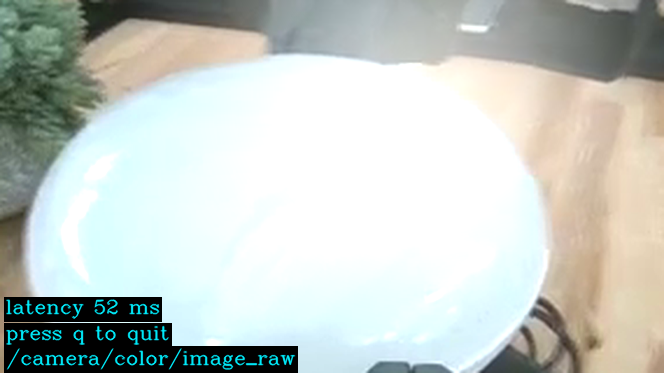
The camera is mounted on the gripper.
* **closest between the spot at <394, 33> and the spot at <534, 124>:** spot at <394, 33>
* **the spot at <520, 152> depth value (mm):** 478
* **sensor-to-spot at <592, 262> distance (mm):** 383
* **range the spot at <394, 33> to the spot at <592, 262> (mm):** 224
